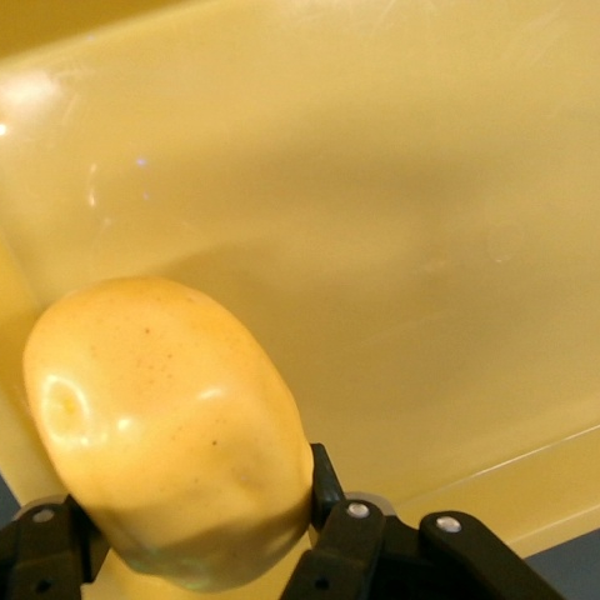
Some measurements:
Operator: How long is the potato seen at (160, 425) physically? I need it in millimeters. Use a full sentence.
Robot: The estimate for the length of the potato seen at (160, 425) is 83 millimeters.
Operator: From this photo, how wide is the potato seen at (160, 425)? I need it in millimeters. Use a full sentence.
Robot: For the potato seen at (160, 425), the width is 57 millimeters.
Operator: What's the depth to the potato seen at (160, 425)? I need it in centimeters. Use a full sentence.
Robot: From the lens, the potato seen at (160, 425) is about 10.4 centimeters away.
